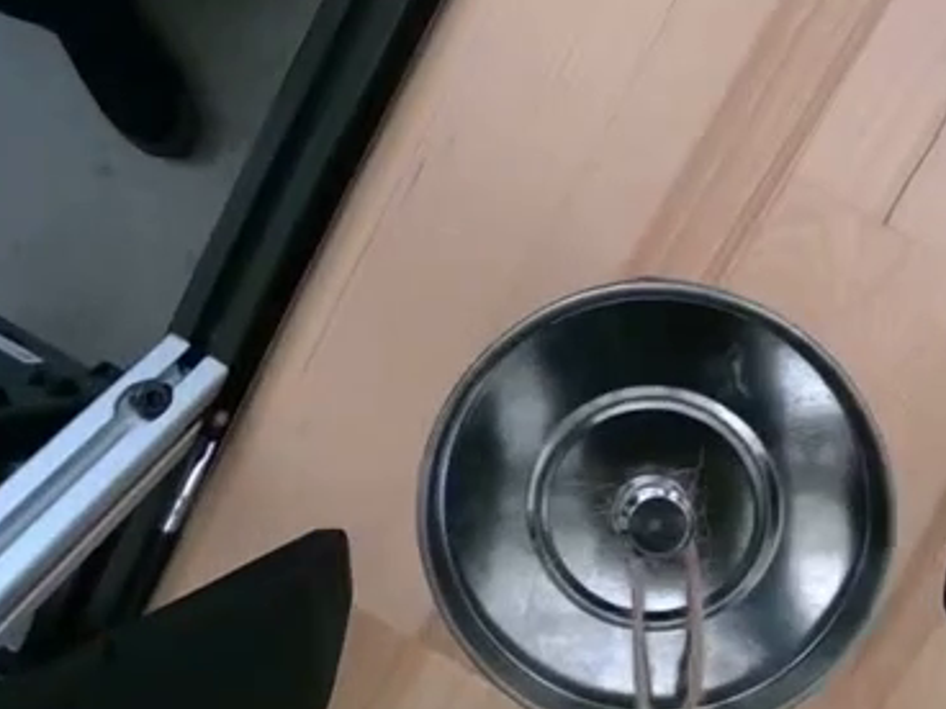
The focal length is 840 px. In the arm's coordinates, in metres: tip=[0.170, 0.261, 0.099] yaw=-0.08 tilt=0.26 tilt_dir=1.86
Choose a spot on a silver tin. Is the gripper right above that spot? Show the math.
Silver tin: pixel (656, 515)
Going straight down, the gripper lands at: (663, 533)
Offset right in the image ~ 0.000 m
Offset up in the image ~ 0.002 m
Image right, in the arm's axes = (cos(yaw), sin(yaw)) = (cos(-0.08), sin(-0.08)) = (0.997, -0.080)
Image up, in the arm's axes = (-sin(yaw), cos(yaw)) = (0.080, 0.997)
Move = offset right * image right + offset up * image up = 0.000 * (0.997, -0.080) + 0.002 * (0.080, 0.997) = (0.000, 0.002) m
Goal = tip + move = (0.170, 0.261) + (0.000, 0.002) = (0.170, 0.263) m
Length of the move = sqrt(0.000**2 + 0.002**2) = 0.002 m
Lined up (within 0.02 m)? 0.002 < 0.02, so yes
